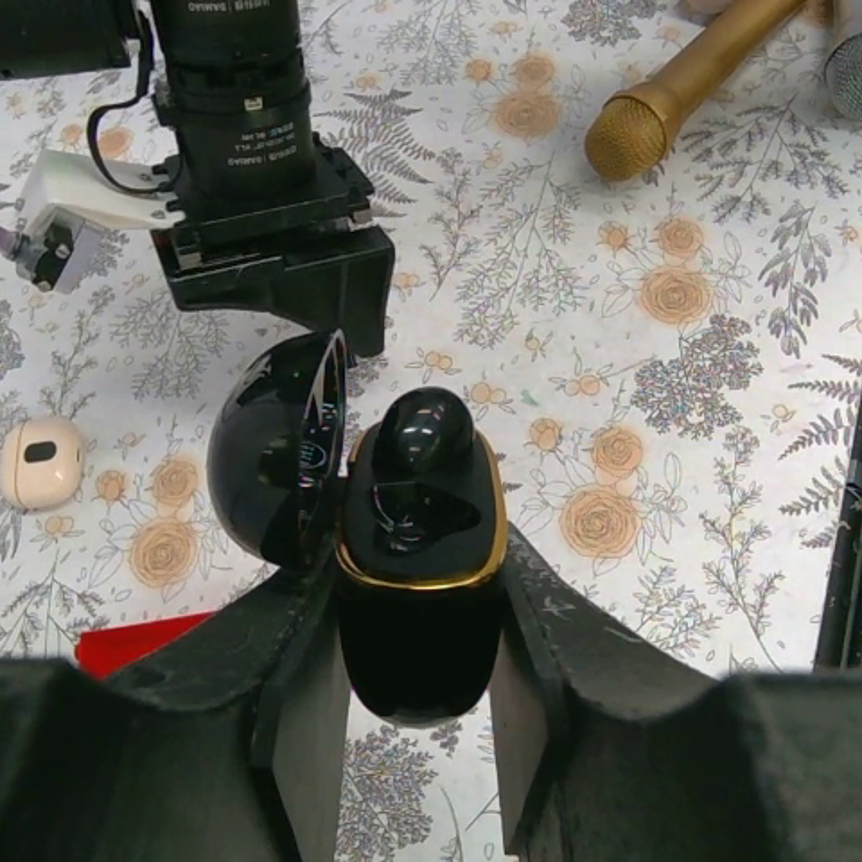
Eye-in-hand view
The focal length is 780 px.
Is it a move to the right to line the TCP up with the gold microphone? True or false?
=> true
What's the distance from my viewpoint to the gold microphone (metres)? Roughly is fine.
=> roughly 0.45 m
